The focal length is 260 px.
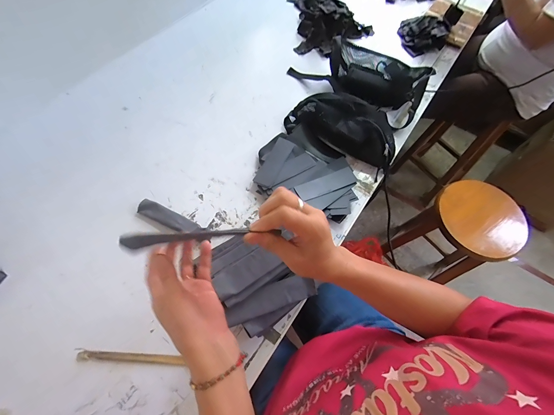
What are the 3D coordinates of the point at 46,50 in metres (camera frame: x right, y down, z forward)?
(-0.639, -0.437, 0.731)

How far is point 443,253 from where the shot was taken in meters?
1.276

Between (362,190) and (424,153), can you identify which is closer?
(362,190)

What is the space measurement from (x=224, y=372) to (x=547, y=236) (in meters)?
1.881

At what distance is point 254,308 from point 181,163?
1.312 ft

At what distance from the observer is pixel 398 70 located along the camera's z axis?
29.11 inches

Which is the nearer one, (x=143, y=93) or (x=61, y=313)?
(x=61, y=313)

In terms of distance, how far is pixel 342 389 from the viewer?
0.301 metres

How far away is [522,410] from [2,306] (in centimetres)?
76.9

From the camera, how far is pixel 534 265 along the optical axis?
1361 mm

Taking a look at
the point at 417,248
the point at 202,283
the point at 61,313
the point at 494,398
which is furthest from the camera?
the point at 417,248

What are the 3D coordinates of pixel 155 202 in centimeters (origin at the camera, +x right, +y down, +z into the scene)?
(-26.8, -1.0, 58.4)

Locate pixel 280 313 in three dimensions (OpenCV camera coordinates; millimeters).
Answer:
(6, 190, 471)

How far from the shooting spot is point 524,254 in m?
1.379

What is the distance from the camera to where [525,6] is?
69.6 cm

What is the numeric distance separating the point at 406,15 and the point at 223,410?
1323 millimetres

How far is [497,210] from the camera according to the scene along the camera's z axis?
37.23 inches

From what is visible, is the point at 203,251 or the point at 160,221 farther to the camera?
the point at 160,221

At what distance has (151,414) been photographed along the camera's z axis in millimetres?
428

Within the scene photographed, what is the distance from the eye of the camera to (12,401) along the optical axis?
432mm

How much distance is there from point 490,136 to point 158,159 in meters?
1.247

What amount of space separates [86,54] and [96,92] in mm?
153

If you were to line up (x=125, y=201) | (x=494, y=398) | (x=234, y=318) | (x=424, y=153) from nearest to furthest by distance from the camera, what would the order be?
(x=494, y=398), (x=234, y=318), (x=125, y=201), (x=424, y=153)
